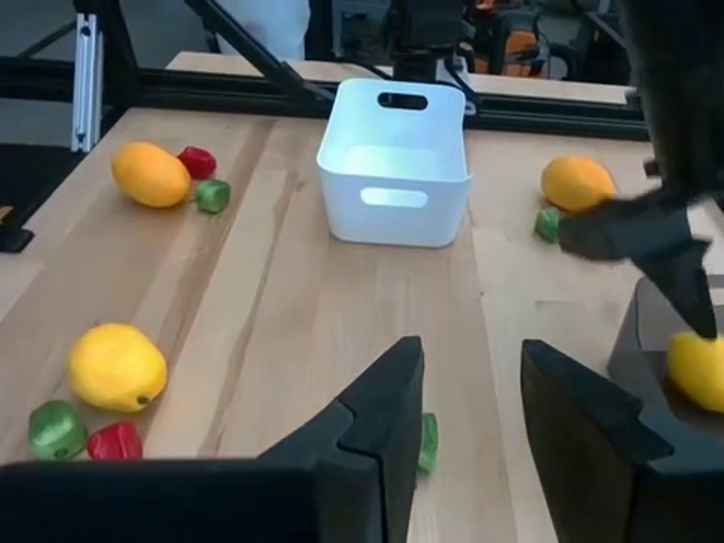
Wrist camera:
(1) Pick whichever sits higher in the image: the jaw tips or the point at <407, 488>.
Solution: the jaw tips
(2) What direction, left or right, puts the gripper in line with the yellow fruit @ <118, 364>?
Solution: left
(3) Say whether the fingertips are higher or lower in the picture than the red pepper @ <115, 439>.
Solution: higher
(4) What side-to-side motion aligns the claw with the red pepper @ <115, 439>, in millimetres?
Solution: 198 mm left
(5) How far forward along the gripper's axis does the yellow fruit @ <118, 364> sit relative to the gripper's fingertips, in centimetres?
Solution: about 16.7 cm
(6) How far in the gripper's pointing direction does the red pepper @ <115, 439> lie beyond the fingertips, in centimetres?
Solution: about 14.0 cm
